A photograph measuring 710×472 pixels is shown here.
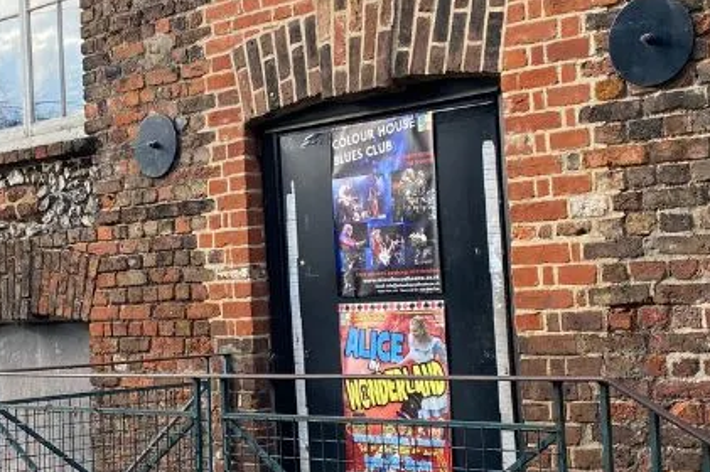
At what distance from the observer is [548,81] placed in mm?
5036

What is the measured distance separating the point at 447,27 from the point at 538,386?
144 cm

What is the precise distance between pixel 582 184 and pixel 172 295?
2.22m

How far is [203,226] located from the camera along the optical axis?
6168 millimetres

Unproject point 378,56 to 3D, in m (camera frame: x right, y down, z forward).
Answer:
(0.10, -0.74, 5.48)

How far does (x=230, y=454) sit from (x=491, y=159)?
5.40 ft

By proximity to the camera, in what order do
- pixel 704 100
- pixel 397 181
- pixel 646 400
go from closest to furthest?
pixel 646 400 → pixel 704 100 → pixel 397 181

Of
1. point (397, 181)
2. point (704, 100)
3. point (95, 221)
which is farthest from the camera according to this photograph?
point (95, 221)

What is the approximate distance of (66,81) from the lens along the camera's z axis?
23.6 feet

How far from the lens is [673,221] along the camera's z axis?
15.6ft

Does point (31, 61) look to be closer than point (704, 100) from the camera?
No

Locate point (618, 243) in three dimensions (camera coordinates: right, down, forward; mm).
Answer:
(932, 22, 4894)

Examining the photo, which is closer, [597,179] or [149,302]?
[597,179]

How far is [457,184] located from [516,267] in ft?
1.60

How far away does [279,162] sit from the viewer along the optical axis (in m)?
6.04

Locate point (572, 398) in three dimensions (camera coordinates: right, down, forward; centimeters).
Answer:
(78, 59, 501)

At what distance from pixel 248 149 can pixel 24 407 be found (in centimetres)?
180

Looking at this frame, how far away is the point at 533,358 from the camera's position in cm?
509

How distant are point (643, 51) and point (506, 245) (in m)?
0.98

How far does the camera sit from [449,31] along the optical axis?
17.4ft

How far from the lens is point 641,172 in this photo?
4828 mm

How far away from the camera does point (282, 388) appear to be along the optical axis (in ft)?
19.7

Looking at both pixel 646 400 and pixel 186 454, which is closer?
pixel 646 400
